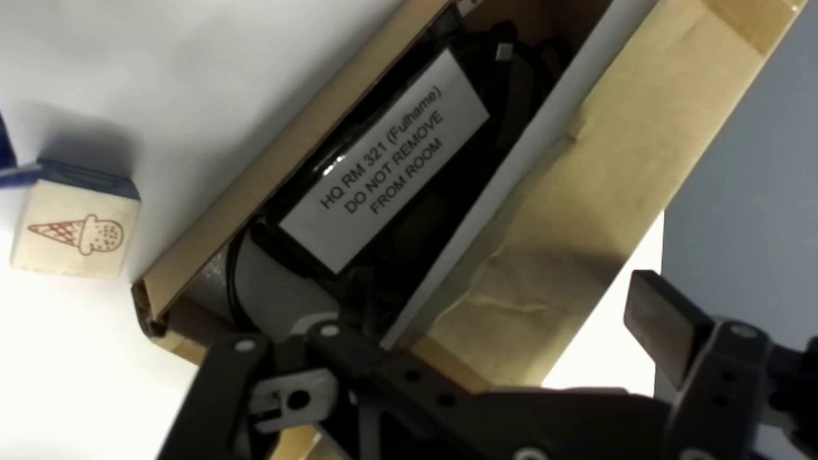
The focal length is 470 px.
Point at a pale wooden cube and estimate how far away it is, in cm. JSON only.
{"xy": [78, 216], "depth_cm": 15.1}
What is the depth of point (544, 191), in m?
0.146
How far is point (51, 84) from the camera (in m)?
0.160
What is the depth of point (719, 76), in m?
0.150
